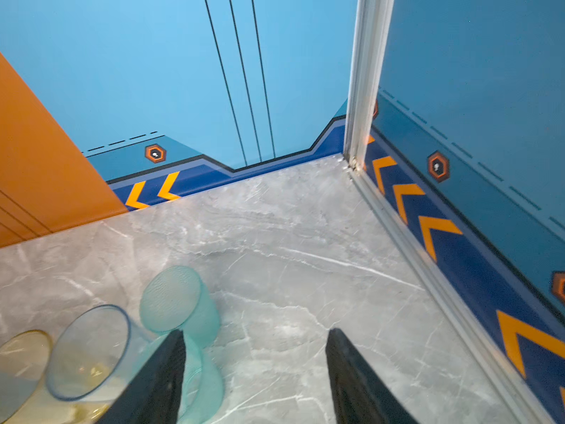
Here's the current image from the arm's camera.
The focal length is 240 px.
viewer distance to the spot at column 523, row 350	343 millimeters.
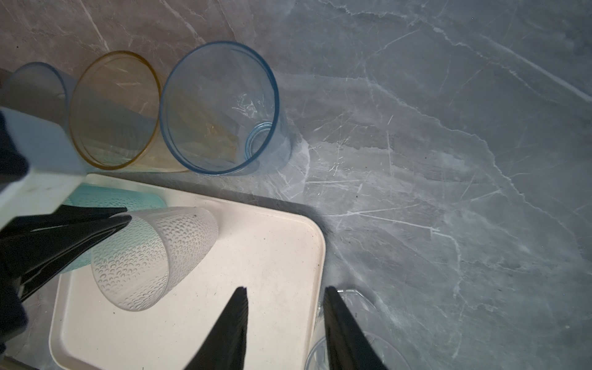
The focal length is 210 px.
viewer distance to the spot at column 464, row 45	235 millimeters.
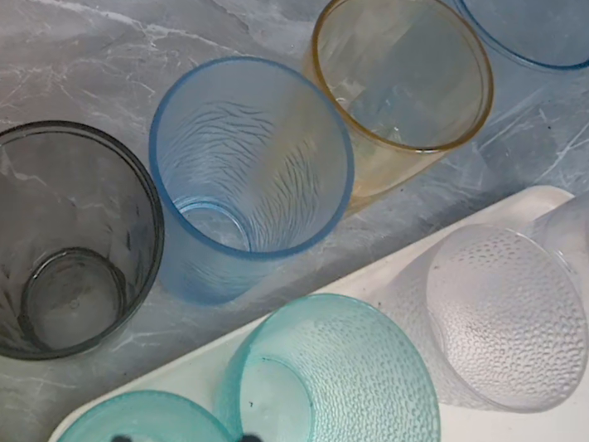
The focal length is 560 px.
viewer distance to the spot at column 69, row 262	315 millimeters.
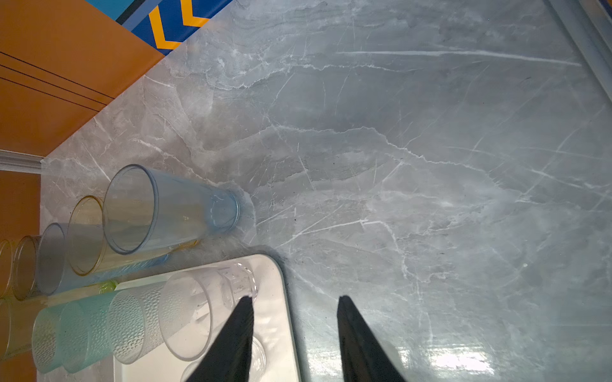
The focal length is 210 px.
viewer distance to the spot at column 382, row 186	248 millimeters.
